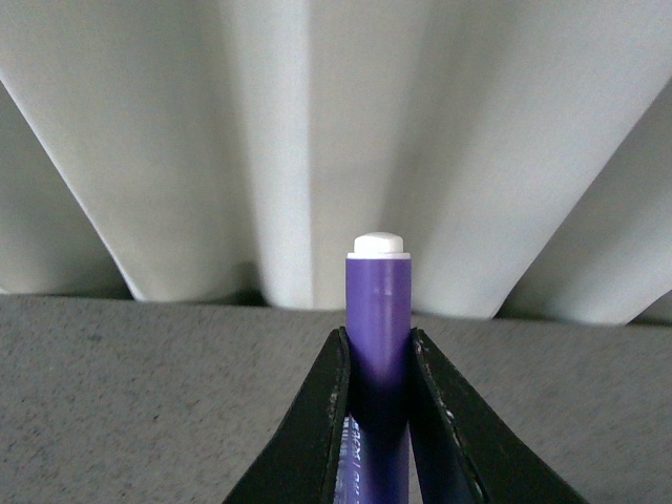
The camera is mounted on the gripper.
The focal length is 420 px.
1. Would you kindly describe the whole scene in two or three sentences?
A purple, pen-like cylinder with a white tip stands upright between two black gripper fingers at the bottom of the view. Behind it is a grey, speckled surface, and beyond that hangs a pale, folded backdrop that looks like a curtain.
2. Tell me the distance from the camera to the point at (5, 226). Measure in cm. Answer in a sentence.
In this image, the depth of the point at (5, 226) is roughly 34.7 cm.
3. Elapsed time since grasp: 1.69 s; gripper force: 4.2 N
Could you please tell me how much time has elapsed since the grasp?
1.69 seconds
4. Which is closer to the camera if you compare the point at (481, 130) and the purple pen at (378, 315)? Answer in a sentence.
For the point at (481, 130) versus the purple pen at (378, 315), closer to the camera is the purple pen at (378, 315).
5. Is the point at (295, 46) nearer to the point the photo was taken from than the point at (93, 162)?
Yep
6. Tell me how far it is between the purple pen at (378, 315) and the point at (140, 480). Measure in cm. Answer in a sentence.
Measured in 3D, the distance from the purple pen at (378, 315) to the point at (140, 480) is 30.2 cm.
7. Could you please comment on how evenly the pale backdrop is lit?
It is lit unevenly, with bright ridges and darker shadows in its folds.
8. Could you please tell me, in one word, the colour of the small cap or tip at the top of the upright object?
White
